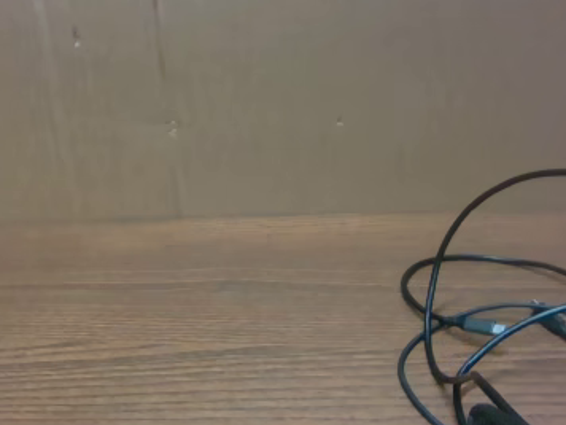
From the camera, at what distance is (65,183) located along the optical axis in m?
0.64

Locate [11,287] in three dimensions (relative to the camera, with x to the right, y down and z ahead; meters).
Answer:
(-0.283, 0.077, 0.502)

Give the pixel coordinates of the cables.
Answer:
[490, 327]

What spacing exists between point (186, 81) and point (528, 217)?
0.41 meters

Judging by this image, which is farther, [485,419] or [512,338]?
[512,338]

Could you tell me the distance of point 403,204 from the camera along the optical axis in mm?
631

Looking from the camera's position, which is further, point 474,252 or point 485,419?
point 474,252

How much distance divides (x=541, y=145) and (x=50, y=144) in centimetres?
56.8

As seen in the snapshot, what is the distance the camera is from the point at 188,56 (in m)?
0.58

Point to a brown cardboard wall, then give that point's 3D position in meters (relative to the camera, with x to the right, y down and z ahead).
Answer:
[183,85], at (-0.115, -0.146, 0.589)

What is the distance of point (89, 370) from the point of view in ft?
1.25

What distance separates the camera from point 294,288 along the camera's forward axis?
484 millimetres

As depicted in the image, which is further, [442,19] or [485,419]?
[442,19]

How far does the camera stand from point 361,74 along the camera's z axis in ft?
1.90

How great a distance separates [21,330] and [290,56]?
39.1 cm

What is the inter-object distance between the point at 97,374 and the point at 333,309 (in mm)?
203

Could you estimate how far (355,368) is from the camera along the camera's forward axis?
1.249ft

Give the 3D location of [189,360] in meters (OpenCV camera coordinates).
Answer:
(-0.072, 0.115, 0.390)

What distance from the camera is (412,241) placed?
0.57m
